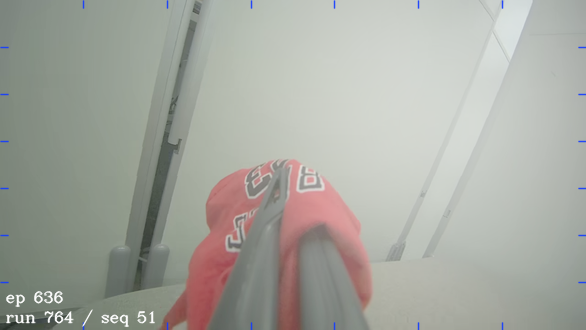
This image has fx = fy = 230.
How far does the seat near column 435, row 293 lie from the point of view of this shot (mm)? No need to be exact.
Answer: About 461 mm
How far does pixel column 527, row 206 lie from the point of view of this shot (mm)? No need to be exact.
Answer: About 672 mm
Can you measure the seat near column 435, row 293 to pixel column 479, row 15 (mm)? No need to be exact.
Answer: About 970 mm
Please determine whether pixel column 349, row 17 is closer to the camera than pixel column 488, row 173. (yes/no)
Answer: Yes
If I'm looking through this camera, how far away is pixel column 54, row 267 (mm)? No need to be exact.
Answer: About 420 mm
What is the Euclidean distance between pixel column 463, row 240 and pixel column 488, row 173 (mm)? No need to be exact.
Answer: About 263 mm
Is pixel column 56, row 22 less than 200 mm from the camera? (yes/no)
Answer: No
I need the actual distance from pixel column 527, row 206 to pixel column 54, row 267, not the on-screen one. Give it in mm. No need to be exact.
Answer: About 1249 mm
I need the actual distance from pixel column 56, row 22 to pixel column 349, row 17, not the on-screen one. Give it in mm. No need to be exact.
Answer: About 566 mm
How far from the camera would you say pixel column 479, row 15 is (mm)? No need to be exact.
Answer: About 786 mm
